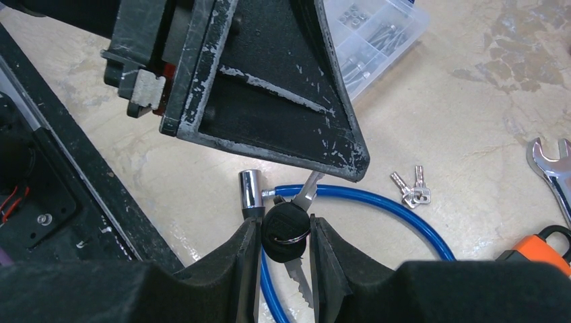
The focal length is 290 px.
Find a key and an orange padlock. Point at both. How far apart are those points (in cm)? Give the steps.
Key: pixel (407, 192), depth ≈ 30.0 cm
Orange padlock: pixel (532, 249), depth ≈ 26.0 cm
Difference across the image ≈ 10.9 cm
Depth difference = 30.0 − 26.0 = 4.0 cm
Total distance = √(difference across the image² + depth difference²) = √(10.9² + 4.0²) = 11.6 cm
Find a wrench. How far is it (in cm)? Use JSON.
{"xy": [552, 168], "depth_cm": 29.0}
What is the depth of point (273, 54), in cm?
10.3
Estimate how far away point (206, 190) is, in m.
0.33
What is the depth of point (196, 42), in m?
0.08
